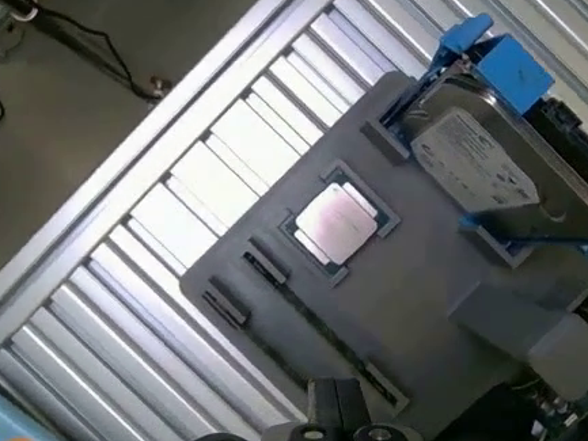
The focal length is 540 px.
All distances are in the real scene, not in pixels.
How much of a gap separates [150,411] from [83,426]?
1.89 inches

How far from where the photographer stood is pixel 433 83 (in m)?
0.243

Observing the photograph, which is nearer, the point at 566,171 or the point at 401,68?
the point at 566,171

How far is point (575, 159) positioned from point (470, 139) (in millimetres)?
53

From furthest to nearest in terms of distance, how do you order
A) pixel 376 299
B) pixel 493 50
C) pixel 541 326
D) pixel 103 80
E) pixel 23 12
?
pixel 103 80
pixel 23 12
pixel 376 299
pixel 541 326
pixel 493 50

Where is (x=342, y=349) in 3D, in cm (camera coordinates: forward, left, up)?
(35.3, -3.2, -8.5)

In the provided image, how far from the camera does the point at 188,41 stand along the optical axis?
4.036 ft

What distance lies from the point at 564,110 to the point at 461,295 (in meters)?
0.173

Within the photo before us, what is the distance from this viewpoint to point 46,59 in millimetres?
1264

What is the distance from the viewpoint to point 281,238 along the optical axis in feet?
1.132

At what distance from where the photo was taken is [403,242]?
354 mm

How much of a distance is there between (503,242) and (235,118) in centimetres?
19.1

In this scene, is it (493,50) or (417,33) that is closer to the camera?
(493,50)

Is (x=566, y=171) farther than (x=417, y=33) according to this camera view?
No

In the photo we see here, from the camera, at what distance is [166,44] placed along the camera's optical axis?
1.234 meters

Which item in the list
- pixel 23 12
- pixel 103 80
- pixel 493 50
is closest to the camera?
pixel 493 50

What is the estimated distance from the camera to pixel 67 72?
1.260 m

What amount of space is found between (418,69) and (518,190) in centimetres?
14.3

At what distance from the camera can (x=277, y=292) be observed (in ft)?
1.164

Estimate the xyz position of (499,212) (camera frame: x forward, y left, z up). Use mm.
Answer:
(297, -114, 5)

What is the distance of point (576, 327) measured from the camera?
21.7 cm

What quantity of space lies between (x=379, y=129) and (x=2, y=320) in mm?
286

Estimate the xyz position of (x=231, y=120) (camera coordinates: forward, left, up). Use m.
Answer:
(0.365, 0.042, 0.068)
